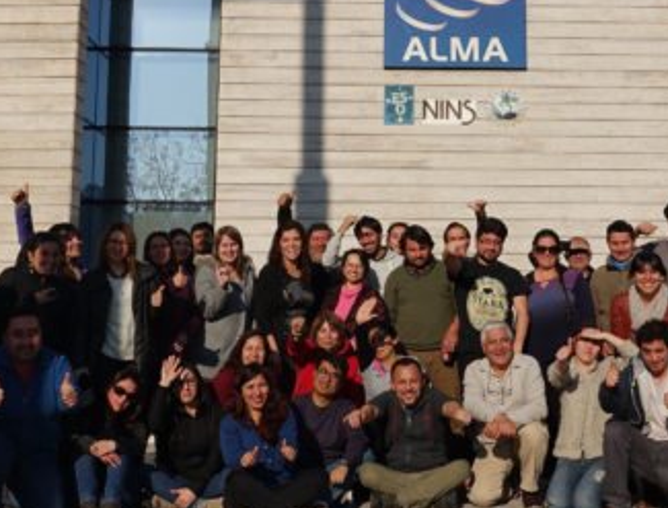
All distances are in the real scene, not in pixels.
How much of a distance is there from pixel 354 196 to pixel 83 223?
3857mm

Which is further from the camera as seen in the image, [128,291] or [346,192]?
[346,192]

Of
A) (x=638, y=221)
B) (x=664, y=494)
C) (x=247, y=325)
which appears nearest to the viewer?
(x=664, y=494)

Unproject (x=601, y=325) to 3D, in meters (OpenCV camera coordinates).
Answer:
(2.19, 0.59, 8.29)

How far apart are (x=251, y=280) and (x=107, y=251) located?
1516mm

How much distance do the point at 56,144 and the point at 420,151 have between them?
495 centimetres

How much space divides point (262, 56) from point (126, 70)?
2.18 metres

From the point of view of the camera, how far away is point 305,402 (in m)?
7.54

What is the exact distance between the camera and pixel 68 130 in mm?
13673

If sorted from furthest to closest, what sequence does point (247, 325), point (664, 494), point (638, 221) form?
1. point (638, 221)
2. point (247, 325)
3. point (664, 494)

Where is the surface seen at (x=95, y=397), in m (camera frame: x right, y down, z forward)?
(-1.67, 1.00, 7.35)

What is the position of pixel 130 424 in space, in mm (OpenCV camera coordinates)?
(-1411, 1178, 7303)

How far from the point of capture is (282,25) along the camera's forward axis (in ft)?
47.4

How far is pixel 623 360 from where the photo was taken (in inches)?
288

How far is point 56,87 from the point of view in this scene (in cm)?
1371

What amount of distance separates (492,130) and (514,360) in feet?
23.3

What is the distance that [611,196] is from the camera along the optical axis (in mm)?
14009

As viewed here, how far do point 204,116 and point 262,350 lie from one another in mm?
8596

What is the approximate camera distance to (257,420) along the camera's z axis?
22.8 feet

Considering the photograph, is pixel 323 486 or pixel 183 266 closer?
pixel 323 486

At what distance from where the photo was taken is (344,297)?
8.12 m

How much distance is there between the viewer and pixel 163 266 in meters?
8.31

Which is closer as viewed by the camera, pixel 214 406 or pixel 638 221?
pixel 214 406
